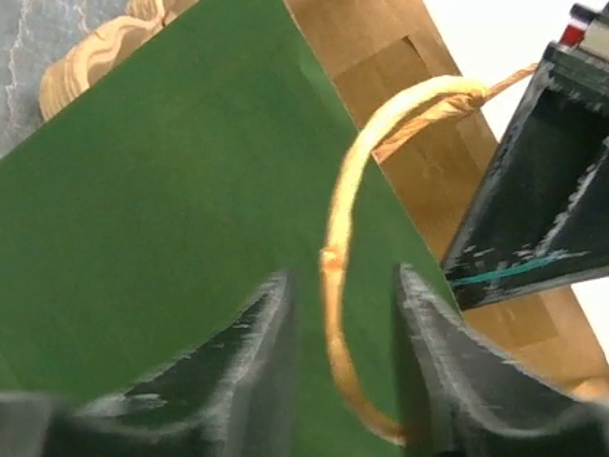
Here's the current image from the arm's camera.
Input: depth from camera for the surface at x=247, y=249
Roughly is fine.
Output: 196 mm
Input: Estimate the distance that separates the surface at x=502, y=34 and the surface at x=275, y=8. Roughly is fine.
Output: 686 mm
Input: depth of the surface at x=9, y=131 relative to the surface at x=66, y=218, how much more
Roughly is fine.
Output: 177 mm
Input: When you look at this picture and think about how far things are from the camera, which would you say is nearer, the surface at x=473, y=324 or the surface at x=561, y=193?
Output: the surface at x=561, y=193
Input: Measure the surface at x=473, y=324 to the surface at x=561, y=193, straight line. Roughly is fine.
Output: 141 mm
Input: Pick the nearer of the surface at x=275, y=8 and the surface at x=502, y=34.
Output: the surface at x=275, y=8
